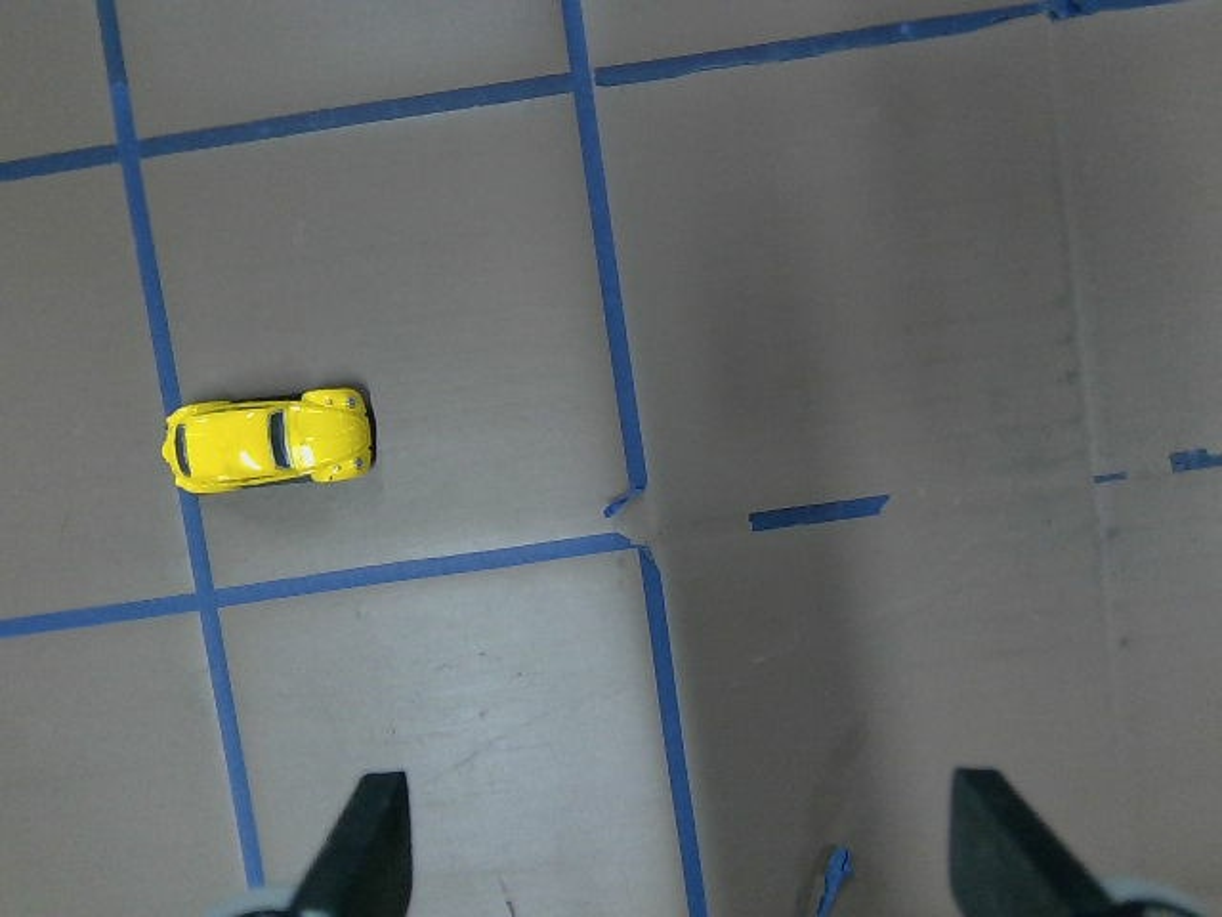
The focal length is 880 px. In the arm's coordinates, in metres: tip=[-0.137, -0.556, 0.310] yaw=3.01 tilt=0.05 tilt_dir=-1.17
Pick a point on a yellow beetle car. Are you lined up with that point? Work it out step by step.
Yellow beetle car: pixel (222, 447)
Spot straight below the gripper: (653, 528)
Offset right in the picture: about -0.219 m
Offset up in the picture: about 0.048 m
Picture right, in the arm's axes = (cos(yaw), sin(yaw)) = (cos(3.01), sin(3.01)) = (-0.991, 0.131)
Picture up, in the arm's axes = (-sin(yaw), cos(yaw)) = (-0.131, -0.991)
Move = offset right * picture right + offset up * picture up = -0.219 * (-0.991, 0.131) + 0.048 * (-0.131, -0.991) = (0.211, -0.076) m
Goal = tip + move = (-0.137, -0.556) + (0.211, -0.076) = (0.074, -0.632) m
Length of the move = sqrt(0.211^2 + (-0.076)^2) = 0.224 m
Lined up (within 0.02 m)? 0.224 >= 0.02, so no
